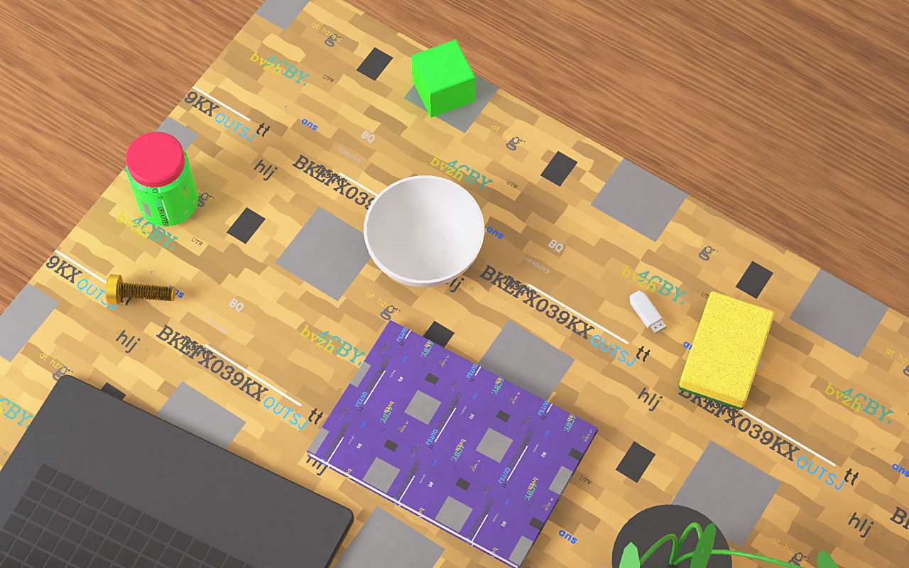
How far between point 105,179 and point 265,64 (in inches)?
36.38

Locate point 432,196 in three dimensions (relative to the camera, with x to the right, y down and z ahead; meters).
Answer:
(-0.022, -0.091, 1.868)

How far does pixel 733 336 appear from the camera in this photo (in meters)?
1.794

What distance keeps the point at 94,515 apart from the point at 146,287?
0.240 m

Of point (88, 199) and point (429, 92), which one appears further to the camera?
point (88, 199)

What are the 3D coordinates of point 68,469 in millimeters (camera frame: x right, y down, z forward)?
(-376, 181, 1755)

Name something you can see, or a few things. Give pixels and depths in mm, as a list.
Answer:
- book [453, 444]: 1761 mm
- bolt [135, 290]: 1827 mm

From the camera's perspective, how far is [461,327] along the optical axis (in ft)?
6.006

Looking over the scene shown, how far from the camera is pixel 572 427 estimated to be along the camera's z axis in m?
1.768

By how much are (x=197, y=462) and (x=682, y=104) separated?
135.6 centimetres

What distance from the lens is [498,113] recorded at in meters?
1.937

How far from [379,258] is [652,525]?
0.407 metres

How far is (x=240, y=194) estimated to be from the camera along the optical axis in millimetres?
1897

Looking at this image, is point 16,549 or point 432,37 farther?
point 432,37

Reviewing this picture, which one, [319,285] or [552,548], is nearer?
[552,548]

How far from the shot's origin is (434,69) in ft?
6.237

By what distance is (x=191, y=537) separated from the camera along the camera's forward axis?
1724mm

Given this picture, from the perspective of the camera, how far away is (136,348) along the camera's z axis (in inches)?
71.72
